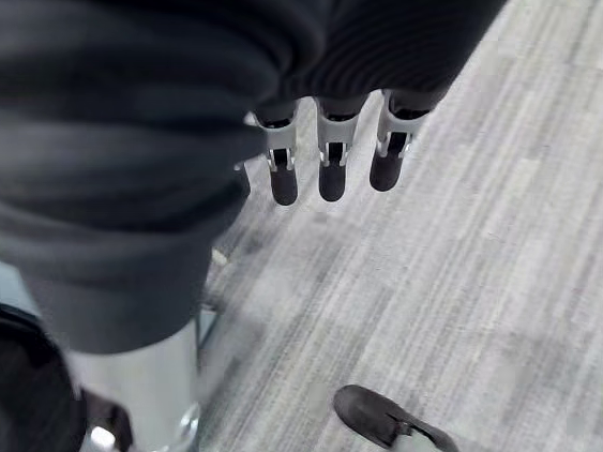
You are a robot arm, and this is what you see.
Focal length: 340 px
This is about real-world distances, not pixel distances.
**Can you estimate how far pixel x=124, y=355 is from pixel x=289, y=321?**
Approx. 24.2 in.

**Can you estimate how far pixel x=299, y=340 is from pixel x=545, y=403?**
Approx. 15.2 in.

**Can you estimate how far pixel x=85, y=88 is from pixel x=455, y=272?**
Approx. 25.7 in.

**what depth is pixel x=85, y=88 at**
Approx. 1.8 in.

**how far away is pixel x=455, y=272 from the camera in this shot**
Approx. 24.3 in.

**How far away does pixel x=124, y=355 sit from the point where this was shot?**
Approx. 2.5 in.

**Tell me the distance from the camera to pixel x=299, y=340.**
Approx. 25.1 in.

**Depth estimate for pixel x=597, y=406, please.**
Approx. 19.5 in.

